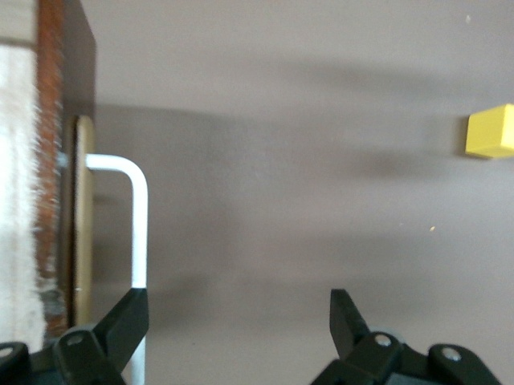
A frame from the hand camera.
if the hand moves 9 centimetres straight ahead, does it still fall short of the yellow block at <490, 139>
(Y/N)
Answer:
Y
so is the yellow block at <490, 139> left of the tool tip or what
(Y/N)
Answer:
N
